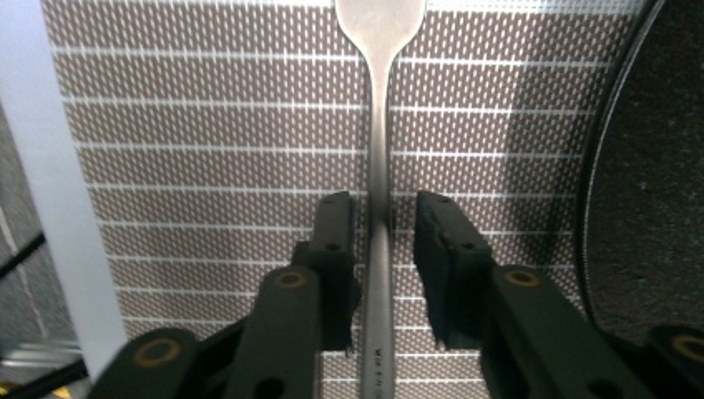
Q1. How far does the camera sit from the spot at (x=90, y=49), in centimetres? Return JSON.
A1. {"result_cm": 9.5}

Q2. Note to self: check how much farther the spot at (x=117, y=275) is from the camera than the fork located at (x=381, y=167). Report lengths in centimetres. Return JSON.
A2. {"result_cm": 2.2}

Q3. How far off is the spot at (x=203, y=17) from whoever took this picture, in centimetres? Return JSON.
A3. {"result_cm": 9.2}

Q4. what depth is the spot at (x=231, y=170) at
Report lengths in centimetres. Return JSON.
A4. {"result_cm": 10.9}

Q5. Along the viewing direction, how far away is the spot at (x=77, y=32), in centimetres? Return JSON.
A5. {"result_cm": 9.4}

